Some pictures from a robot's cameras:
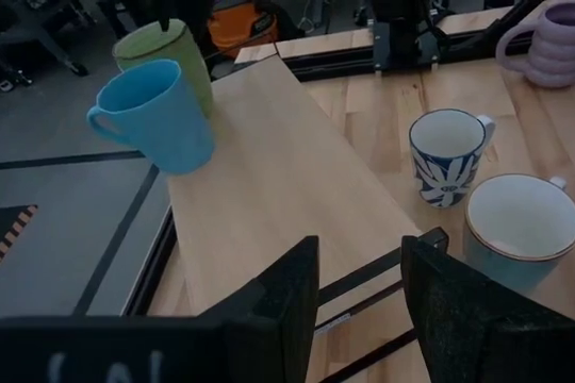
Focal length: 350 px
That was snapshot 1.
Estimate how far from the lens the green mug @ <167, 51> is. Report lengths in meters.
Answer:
0.376 m or so.
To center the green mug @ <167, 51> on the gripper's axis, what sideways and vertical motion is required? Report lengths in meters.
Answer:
Jog 0.195 m to the left and 0.075 m up.
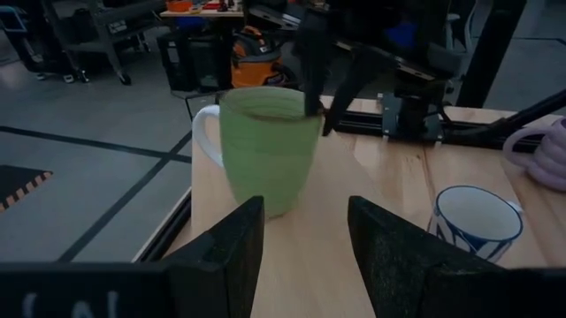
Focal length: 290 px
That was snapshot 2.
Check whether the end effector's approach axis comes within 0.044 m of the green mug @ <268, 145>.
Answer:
Yes.
